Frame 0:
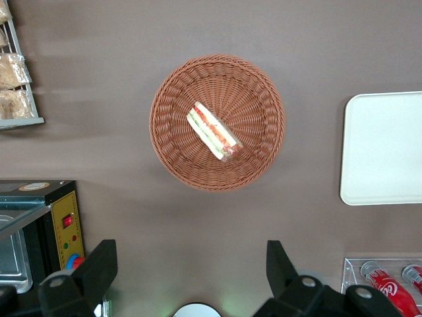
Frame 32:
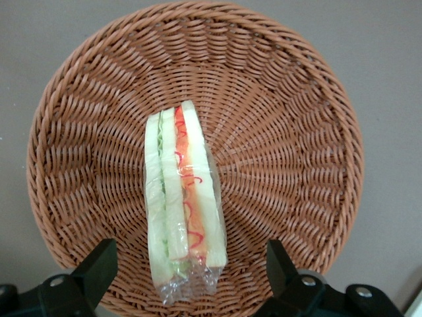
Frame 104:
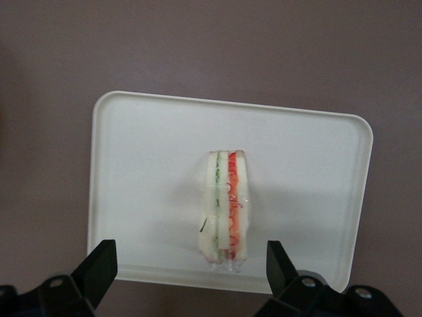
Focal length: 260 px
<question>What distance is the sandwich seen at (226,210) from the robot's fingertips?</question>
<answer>Around 13.4 cm</answer>
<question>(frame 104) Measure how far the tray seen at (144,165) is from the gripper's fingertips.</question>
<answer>Around 21.2 cm</answer>
